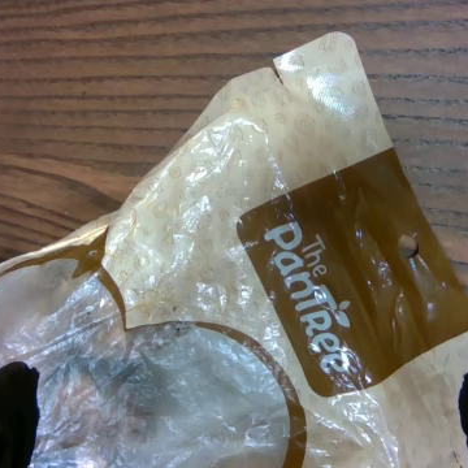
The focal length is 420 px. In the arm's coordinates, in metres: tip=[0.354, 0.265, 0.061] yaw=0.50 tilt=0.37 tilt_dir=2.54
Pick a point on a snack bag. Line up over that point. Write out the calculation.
Snack bag: at (243, 326)
Going straight down, the gripper lands at: (285, 319)
Gap right in the picture ≈ -0.014 m
Gap up in the picture ≈ -0.003 m
Picture right, in the arm's axes = (cos(yaw), sin(yaw)) = (cos(0.50), sin(0.50)) = (0.878, 0.479)
Picture up, in the arm's axes = (-sin(yaw), cos(yaw)) = (-0.479, 0.878)
Move = gap right × picture right + gap up × picture up = -0.014 × (0.878, 0.479) + (-0.003) × (-0.479, 0.878) = (-0.011, -0.009) m
Target = tip + move = (0.354, 0.265) + (-0.011, -0.009) = (0.343, 0.256) m
Distance to move = √((-0.011)² + (-0.009)²) = 0.014 m
Lined up before moving (within 0.02 m)? 0.014 < 0.02, so yes
